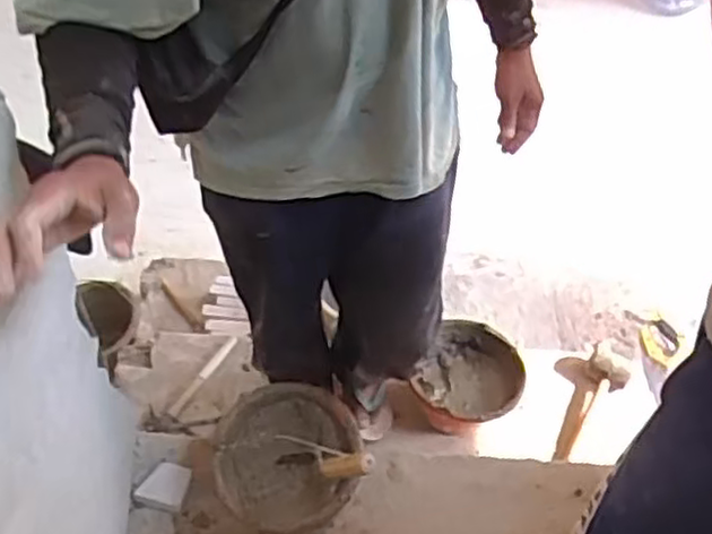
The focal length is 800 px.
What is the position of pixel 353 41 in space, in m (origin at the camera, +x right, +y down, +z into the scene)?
(-0.004, -0.240, 0.870)

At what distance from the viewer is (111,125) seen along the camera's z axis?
71.3cm

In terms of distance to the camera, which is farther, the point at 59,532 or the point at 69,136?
the point at 59,532

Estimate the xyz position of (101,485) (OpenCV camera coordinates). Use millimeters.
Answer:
(-359, 308, 1099)

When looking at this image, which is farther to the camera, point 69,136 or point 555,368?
point 555,368

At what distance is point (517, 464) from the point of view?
4.765 ft

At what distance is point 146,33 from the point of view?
815 millimetres

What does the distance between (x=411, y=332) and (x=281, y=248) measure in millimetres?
243

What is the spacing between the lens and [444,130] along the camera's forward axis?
1.051m

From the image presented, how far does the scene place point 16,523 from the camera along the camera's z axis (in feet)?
2.508

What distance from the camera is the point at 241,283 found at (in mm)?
1269

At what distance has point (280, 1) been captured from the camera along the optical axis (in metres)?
0.821

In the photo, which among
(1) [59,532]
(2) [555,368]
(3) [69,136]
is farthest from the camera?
(2) [555,368]

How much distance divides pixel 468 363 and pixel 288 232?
0.725m

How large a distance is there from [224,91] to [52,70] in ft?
0.598

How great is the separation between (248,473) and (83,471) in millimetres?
349

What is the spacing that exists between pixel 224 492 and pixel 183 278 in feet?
3.067

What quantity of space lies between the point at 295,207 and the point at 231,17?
0.295 m

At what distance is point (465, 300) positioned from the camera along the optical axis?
2.093 metres

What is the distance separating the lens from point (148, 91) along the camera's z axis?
88.3cm

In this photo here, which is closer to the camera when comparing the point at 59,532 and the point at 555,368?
the point at 59,532

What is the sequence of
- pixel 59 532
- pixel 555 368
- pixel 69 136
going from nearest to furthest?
pixel 69 136, pixel 59 532, pixel 555 368

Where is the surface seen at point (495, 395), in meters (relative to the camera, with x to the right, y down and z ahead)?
(0.283, 0.263, 1.610)
